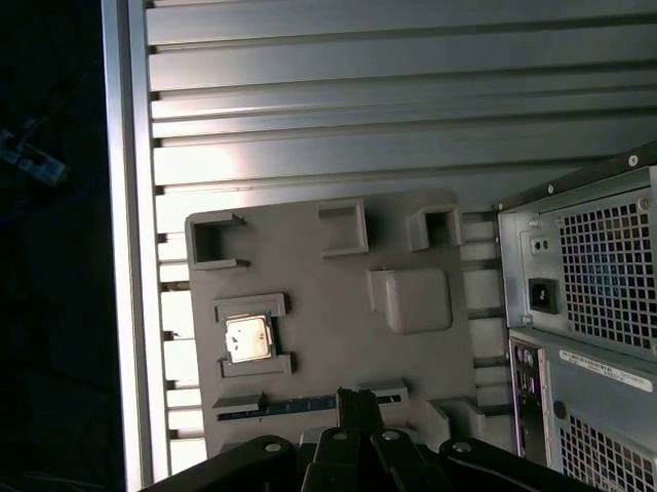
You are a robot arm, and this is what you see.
- depth excess of the ribbed aluminium table near (411,103) over the grey perforated metal computer case near (585,296): 3.7 inches
- the grey moulded fixture plate near (330,278) depth estimate: 12.8 inches
- sensor-to-surface at (59,284) distance: 44.4 inches
